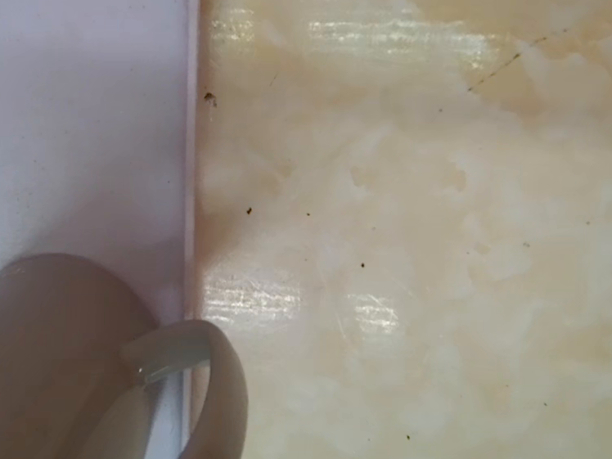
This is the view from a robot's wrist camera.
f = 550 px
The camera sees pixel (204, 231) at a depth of 18.7 centimetres.
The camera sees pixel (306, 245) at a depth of 19.1 centimetres.
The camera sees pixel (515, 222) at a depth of 19.2 centimetres.
